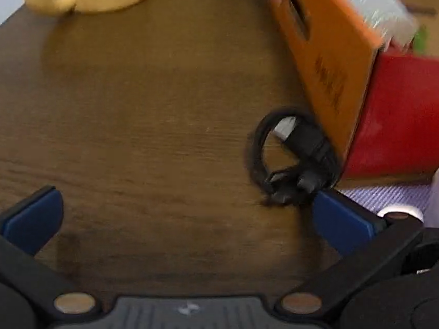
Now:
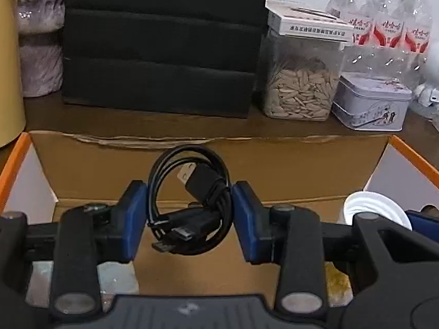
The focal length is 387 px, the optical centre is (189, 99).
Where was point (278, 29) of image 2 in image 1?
out of view
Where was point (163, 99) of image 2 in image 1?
out of view
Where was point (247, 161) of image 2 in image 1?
out of view
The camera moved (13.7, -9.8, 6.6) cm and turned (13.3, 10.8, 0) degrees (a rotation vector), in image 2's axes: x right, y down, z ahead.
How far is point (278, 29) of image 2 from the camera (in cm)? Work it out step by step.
Same point in image 1: out of view, so can't triangulate
Depth by eye ~ 43.3 cm
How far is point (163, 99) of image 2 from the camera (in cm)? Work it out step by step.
Same point in image 1: out of view, so can't triangulate
Depth by eye ~ 50.6 cm
